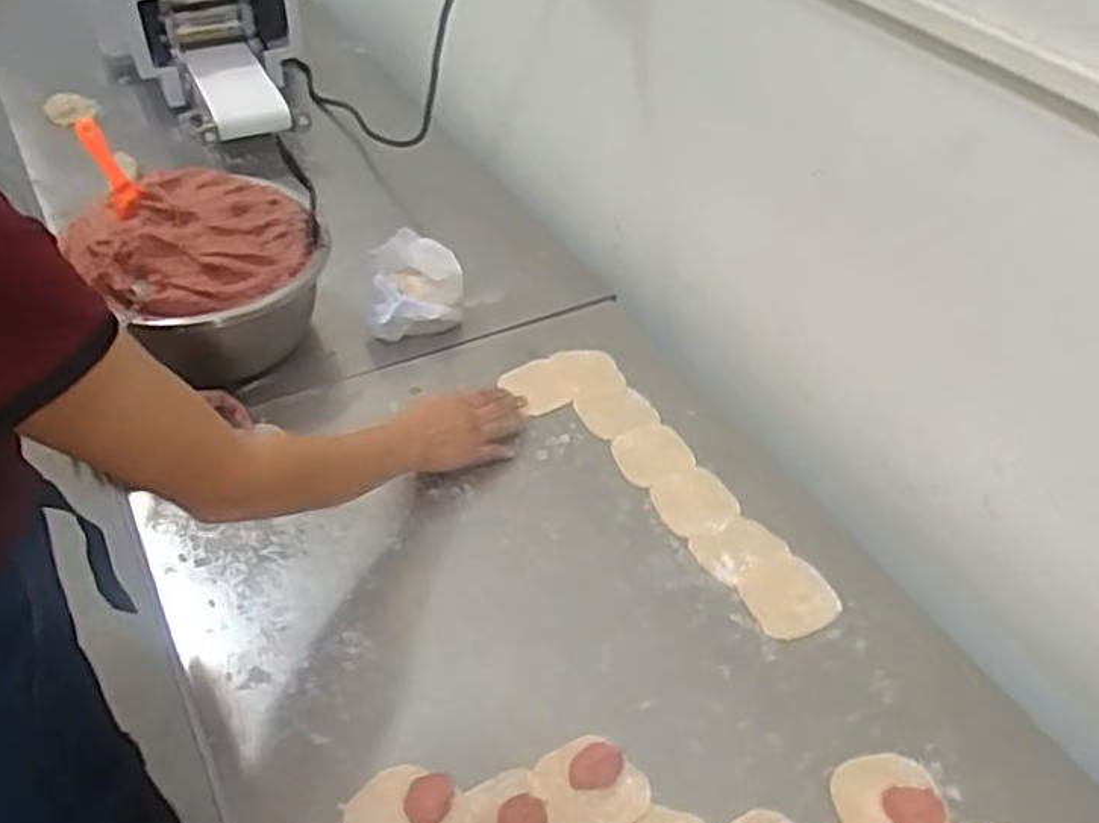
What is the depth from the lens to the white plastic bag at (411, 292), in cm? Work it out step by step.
Opposite edges: (402, 228), (402, 340)
True size across the view ≈ 13.0 cm
Apparent size = 340 - 228 = 112 px
Focal length ≈ 910 px
Depth = focal length × true size / apparent size = 910 × 13.0 / 112 = 105.6 cm
